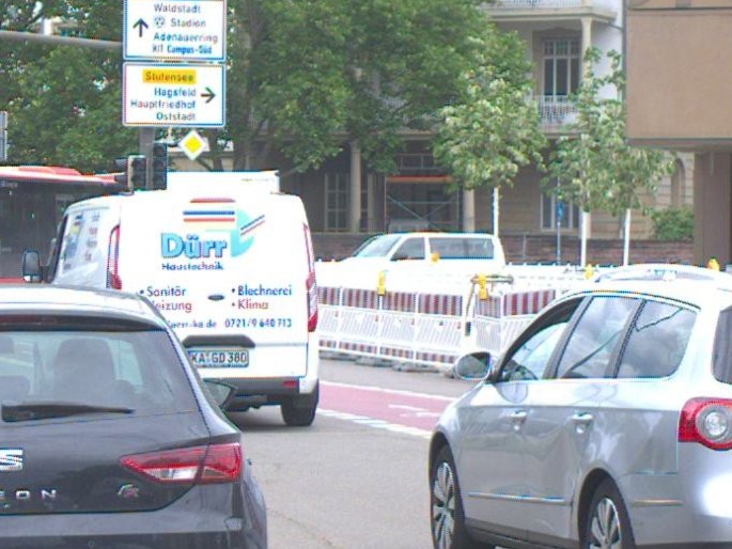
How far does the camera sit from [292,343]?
2964 centimetres

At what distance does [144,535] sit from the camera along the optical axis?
11.1 m

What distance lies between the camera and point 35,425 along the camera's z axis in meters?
11.0

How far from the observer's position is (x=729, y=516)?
46.7 ft

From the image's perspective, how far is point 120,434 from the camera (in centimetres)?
1124

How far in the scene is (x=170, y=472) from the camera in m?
11.2

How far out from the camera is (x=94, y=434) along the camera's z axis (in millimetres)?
11216

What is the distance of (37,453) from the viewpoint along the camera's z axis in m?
11.1

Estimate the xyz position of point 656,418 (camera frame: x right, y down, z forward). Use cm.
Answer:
(118, 58, 1504)

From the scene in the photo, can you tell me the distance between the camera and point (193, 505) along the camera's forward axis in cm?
1124

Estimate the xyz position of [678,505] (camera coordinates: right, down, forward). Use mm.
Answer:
(1232, 907, 14588)
